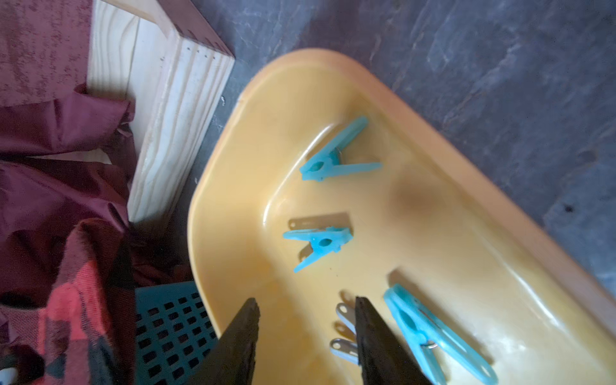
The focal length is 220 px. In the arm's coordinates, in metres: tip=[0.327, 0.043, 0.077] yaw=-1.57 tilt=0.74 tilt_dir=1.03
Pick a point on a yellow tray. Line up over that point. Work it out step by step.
Yellow tray: pixel (333, 56)
Spot straight below the gripper: (363, 262)
Offset right in the image ~ 0.012 m, ignoring height (the point only appears left of the landing spot because of the viewpoint)
Offset up in the image ~ 0.096 m
Image right, in the arm's axes = (cos(yaw), sin(yaw)) = (cos(-1.57), sin(-1.57)) = (0.001, -1.000)
Image up, in the arm's axes = (-sin(yaw), cos(yaw)) = (1.000, 0.001)
Move = offset right * image right + offset up * image up = 0.012 * (0.001, -1.000) + 0.096 * (1.000, 0.001) = (0.096, -0.012) m
Goal = tip + move = (0.327, 0.043) + (0.096, -0.012) = (0.423, 0.031) m
Distance to move = sqrt(0.096**2 + (-0.012)**2) = 0.097 m
Lined up to begin with (within 0.02 m)? 0.097 >= 0.02, so no
